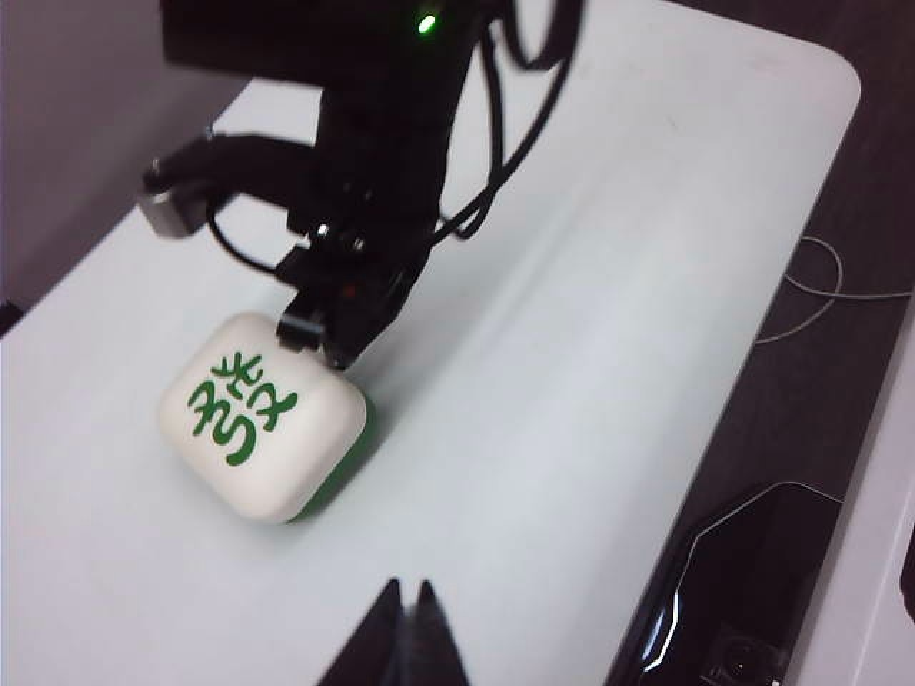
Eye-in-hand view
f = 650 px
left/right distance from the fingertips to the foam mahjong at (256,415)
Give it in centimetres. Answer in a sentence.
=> Compared with the fingertips, the foam mahjong at (256,415) sits off to the side by 10.4 centimetres left.
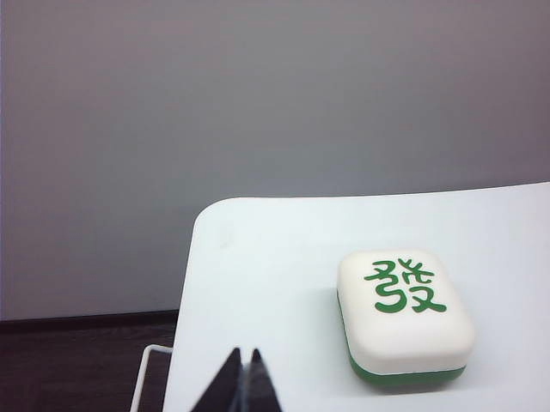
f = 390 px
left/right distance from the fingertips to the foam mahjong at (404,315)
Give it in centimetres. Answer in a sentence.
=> Compared with the fingertips, the foam mahjong at (404,315) sits off to the side by 9.0 centimetres right.
